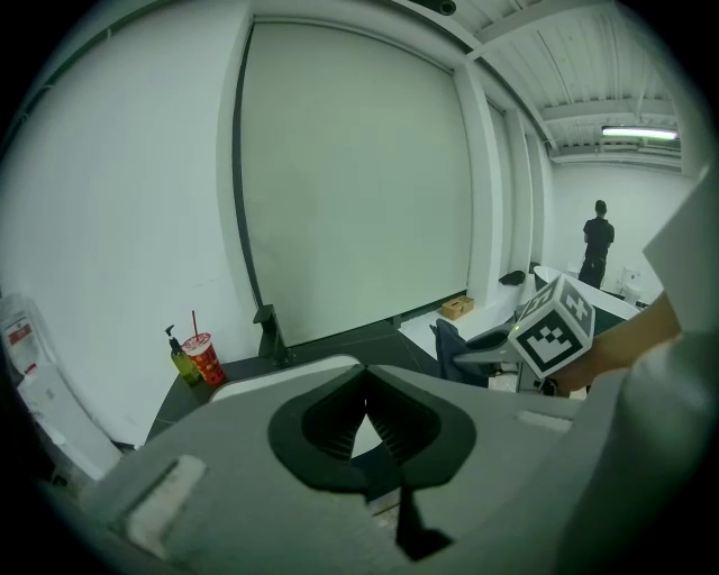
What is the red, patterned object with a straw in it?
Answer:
A drinking cup.
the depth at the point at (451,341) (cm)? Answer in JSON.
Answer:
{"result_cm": 24.9}
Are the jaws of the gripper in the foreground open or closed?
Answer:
Closed, with the tips together.
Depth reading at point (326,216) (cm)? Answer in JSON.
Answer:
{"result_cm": 71.9}
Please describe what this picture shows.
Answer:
The picture is a wide-angle view from above a gripper in a white-walled room, showing a dark surface with a few items on it, a cube with black and white markers, an arm at the right and a person standing in the background.
